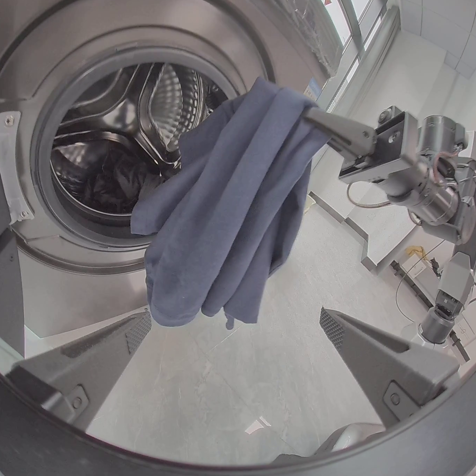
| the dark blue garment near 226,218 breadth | 15.6 cm |
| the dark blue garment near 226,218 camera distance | 16.4 cm |
